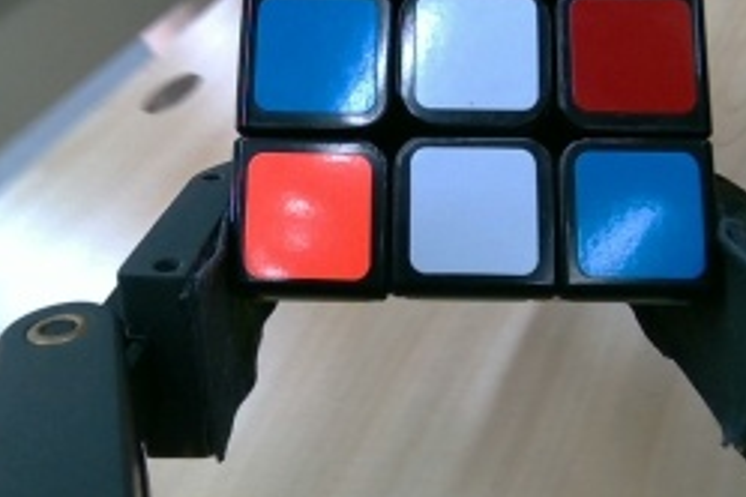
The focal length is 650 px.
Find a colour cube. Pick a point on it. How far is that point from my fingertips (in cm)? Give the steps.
Where the fingertips would meet: at (445, 231), depth ≈ 11.2 cm
Colour cube: at (477, 163), depth ≈ 8.4 cm
Forward = object depth - fingertip depth = 8.4 - 11.2 = -2.8 cm
Right of the fingertips ≈ 0.1 cm
Down from the fingertips ≈ -1.0 cm
Straight-line distance = sqrt(forward^2 + right^2 + down^2) = sqrt((-2.8)^2 + 0.1^2 + (-1.0)^2) = 3.0 cm
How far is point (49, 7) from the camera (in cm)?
156.9
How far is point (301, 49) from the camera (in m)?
0.087
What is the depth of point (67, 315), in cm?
7.3
